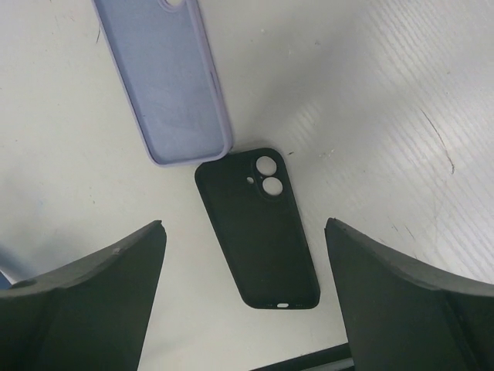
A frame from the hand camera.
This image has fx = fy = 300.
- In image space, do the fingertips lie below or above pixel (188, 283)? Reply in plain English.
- In the image, the fingertips are above pixel (188, 283).
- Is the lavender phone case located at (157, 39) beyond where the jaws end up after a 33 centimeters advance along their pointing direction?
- no
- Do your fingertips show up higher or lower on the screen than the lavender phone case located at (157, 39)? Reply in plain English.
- The fingertips are lower in the photo.
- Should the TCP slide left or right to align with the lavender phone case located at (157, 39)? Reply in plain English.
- To grasp the lavender phone case located at (157, 39), the jaws have to slide left.
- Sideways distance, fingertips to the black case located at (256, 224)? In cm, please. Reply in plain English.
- Laterally, the black case located at (256, 224) lies away from the gripper tips by 0.9 centimeters to the right.
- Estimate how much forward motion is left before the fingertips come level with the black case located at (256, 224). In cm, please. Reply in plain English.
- In the gripper's forward direction, the gap from the tips to the black case located at (256, 224) measures 5.5 centimeters.
